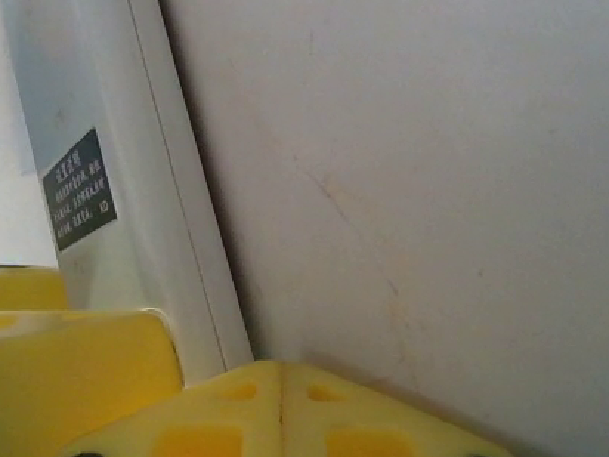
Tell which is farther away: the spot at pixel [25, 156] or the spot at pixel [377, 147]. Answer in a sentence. Ranking the spot at pixel [25, 156] and the spot at pixel [377, 147] by depth, the farther comes out as the spot at pixel [25, 156].
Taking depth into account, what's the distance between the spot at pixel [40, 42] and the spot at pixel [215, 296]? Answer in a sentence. The distance separating the spot at pixel [40, 42] and the spot at pixel [215, 296] is roughly 0.067 m.
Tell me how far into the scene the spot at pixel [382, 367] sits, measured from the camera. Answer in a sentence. The depth at the spot at pixel [382, 367] is 0.086 m.
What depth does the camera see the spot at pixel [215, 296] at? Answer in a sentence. The spot at pixel [215, 296] lies at roughly 0.100 m from the camera.
